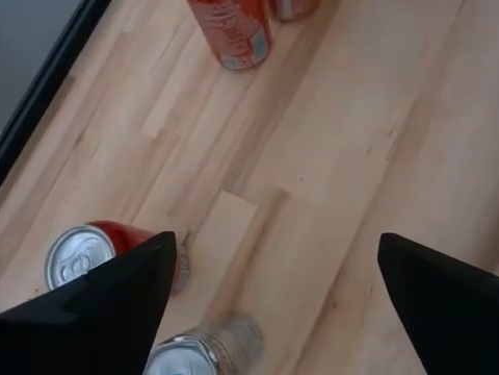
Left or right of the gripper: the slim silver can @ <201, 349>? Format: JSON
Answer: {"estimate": "left"}
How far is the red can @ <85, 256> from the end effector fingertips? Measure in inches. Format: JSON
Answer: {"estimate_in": 6.4}
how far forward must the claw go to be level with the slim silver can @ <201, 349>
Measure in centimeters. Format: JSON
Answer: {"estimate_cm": 4.9}
